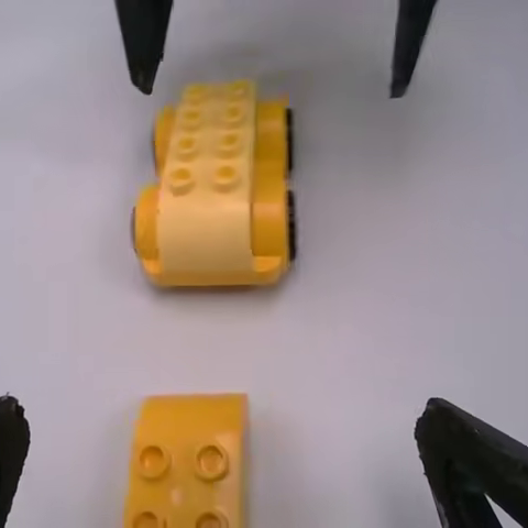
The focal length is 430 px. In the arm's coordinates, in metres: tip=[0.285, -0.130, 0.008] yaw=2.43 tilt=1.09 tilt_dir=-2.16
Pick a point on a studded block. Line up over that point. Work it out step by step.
Studded block: pixel (186, 462)
Spot straight below the gripper: (242, 451)
Offset right in the image ≈ -0.015 m
Offset up in the image ≈ -0.002 m
Image right, in the arm's axes = (cos(yaw), sin(yaw)) = (cos(2.43), sin(2.43)) = (-0.757, 0.653)
Image up, in the arm's axes = (-sin(yaw), cos(yaw)) = (-0.653, -0.757)
Move = offset right × image right + offset up × image up = -0.015 × (-0.757, 0.653) + (-0.002) × (-0.653, -0.757) = (0.013, -0.008) m
Goal = tip + move = (0.285, -0.130) + (0.013, -0.008) = (0.298, -0.138) m
Length of the move = √(0.013² + (-0.008)²) = 0.015 m
Already lined up (within 0.02 m)? 0.015 < 0.02, so yes
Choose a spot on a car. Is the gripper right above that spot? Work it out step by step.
Car: pixel (209, 199)
Spot straight below the gripper: (242, 451)
Offset right in the image ≈ -0.004 m
Offset up in the image ≈ 0.075 m
Image right, in the arm's axes = (cos(yaw), sin(yaw)) = (cos(2.43), sin(2.43)) = (-0.757, 0.653)
Image up, in the arm's axes = (-sin(yaw), cos(yaw)) = (-0.653, -0.757)
Move = offset right × image right + offset up × image up = -0.004 × (-0.757, 0.653) + 0.075 × (-0.653, -0.757) = (-0.046, -0.059) m
Goal = tip + move = (0.285, -0.130) + (-0.046, -0.059) = (0.239, -0.189) m
Length of the move = √((-0.046)² + (-0.059)²) = 0.075 m
Lined up (within 0.02 m)? 0.075 ≥ 0.02, so no
